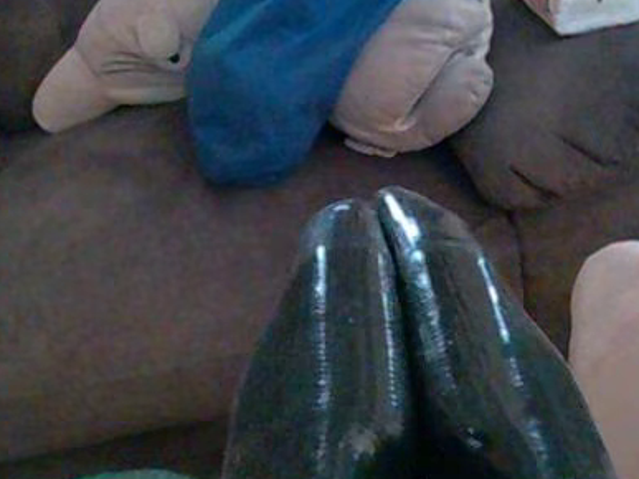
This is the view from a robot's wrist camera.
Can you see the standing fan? no
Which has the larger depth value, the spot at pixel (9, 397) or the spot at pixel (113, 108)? spot at pixel (113, 108)
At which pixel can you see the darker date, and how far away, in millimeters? not visible
